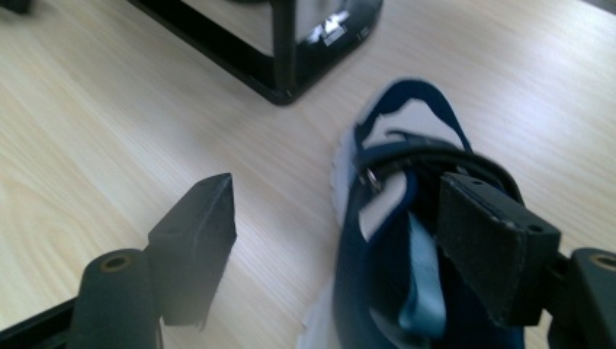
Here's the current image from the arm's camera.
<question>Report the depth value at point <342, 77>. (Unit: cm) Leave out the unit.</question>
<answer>27.5</answer>
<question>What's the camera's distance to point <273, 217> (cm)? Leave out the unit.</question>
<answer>20.9</answer>
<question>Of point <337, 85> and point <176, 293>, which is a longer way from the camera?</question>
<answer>point <337, 85></answer>
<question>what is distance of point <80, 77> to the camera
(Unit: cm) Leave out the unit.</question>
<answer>25.8</answer>
